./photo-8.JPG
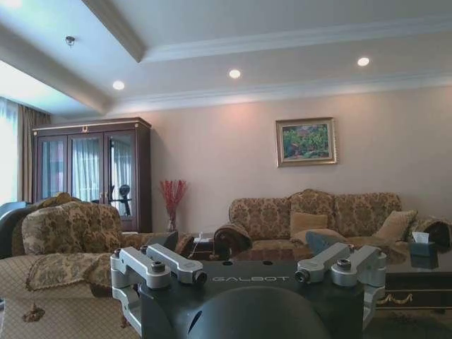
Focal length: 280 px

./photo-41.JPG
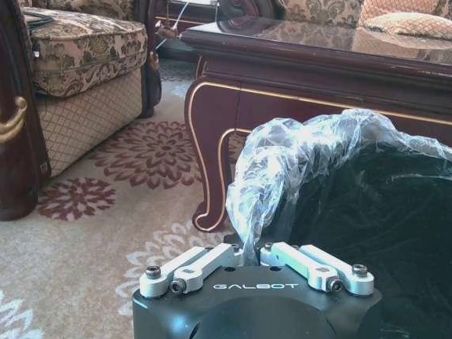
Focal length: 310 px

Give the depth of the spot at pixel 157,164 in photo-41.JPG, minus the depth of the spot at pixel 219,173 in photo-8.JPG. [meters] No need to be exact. -2.7 metres
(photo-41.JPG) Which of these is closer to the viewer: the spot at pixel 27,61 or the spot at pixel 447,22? the spot at pixel 27,61
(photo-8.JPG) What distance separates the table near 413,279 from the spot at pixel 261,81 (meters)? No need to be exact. ~2.9 metres
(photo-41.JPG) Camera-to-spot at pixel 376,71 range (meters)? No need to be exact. ~0.5 metres
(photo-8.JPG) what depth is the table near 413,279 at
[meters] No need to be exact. ~1.5 metres
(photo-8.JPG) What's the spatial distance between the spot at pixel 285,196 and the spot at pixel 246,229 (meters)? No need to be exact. ~0.7 metres
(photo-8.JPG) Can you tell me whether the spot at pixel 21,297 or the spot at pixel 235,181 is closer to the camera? the spot at pixel 21,297
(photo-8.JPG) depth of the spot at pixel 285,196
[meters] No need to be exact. ~3.7 metres
